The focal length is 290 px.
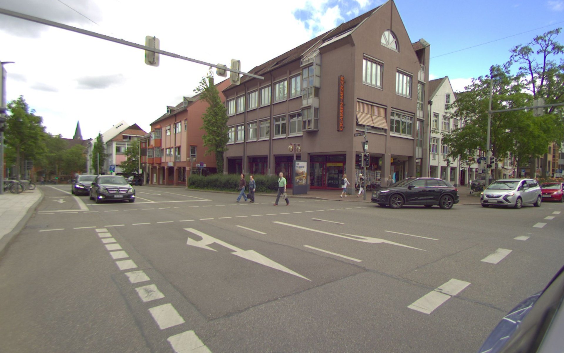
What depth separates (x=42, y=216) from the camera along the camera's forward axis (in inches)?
388

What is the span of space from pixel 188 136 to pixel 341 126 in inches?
1041

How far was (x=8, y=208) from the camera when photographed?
10839 millimetres

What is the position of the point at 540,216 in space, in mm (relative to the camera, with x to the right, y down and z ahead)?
(10554, 1694, 11726)

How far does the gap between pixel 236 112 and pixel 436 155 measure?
2843 cm

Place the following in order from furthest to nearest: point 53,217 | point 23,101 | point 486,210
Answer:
1. point 23,101
2. point 486,210
3. point 53,217

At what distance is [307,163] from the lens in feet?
85.5

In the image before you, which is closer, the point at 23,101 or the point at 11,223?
the point at 11,223

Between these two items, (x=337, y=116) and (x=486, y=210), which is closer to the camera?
(x=486, y=210)

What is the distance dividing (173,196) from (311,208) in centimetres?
1047

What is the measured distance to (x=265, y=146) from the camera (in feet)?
104

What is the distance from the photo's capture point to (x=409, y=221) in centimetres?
1011

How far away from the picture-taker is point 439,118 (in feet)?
136

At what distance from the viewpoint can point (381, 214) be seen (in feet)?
39.5

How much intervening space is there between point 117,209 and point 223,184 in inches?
597

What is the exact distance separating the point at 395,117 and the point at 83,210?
23850 mm

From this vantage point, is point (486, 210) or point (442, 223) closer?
point (442, 223)

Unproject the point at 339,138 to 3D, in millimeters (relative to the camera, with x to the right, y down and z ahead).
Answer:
(4854, -2677, 23248)

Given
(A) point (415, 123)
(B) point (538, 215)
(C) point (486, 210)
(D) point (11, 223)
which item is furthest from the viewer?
(A) point (415, 123)

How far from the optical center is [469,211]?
1353cm

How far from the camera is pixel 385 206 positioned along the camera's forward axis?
15258 millimetres

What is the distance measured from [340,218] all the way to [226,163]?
29.8m

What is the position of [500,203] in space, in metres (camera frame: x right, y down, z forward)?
(12.33, 1.61, 16.15)
